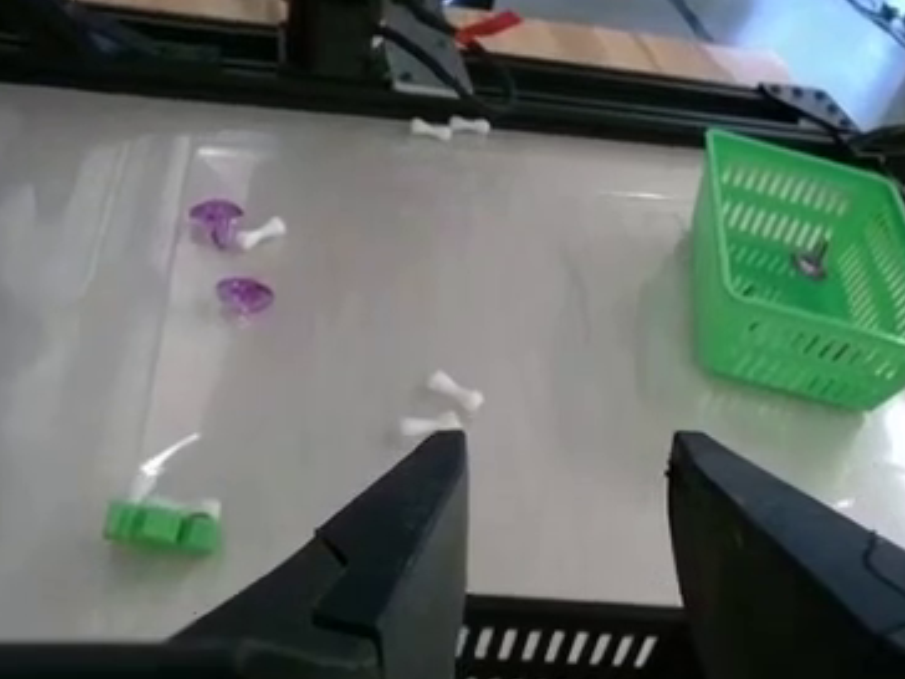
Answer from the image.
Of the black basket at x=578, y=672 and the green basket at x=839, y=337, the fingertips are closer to the black basket.
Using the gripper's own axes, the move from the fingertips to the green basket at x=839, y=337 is 133 mm to the right, 68 mm down and 236 mm forward.
